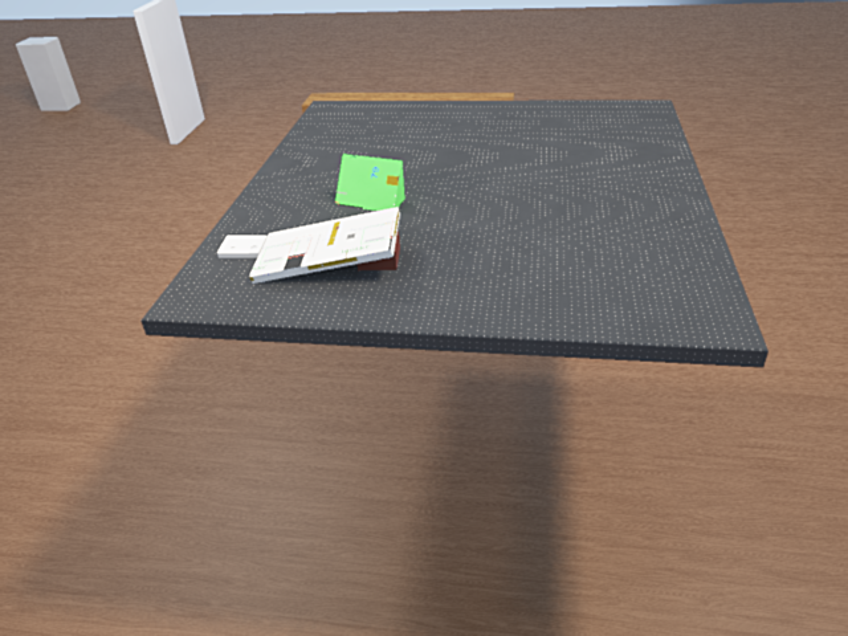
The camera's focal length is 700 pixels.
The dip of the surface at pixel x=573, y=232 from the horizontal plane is 0°.
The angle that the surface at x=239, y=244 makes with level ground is 0°.
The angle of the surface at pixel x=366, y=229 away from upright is 79°.
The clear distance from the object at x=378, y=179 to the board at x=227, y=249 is 6.0 inches.
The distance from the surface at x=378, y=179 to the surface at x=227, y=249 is 11.2 inches.
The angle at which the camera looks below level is 36°.
